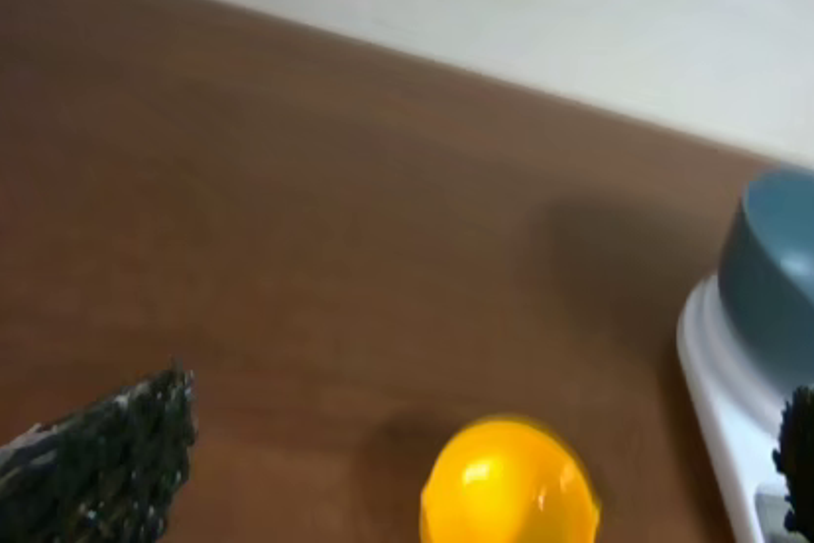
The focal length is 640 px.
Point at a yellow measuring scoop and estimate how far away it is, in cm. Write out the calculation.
Pixel: (508, 494)
Endpoints: (429, 480), (586, 480)
Apparent span = 586 - 429 = 157 px
Real span ~ 6.2 cm
Distance = focal length * real span / apparent span = 640 * 6.2 / 157 = 25.3 cm
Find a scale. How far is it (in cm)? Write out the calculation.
Pixel: (740, 404)
Endpoints: (700, 426), (782, 400)
Apparent span = sqrt((782 - 700)**2 + (426 - 400)**2) = 86 px
Real span ~ 4.2 cm
Distance = focal length * real span / apparent span = 640 * 4.2 / 86 = 31.3 cm
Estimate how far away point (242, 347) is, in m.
0.290
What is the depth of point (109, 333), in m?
0.275
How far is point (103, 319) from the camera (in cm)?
28.0
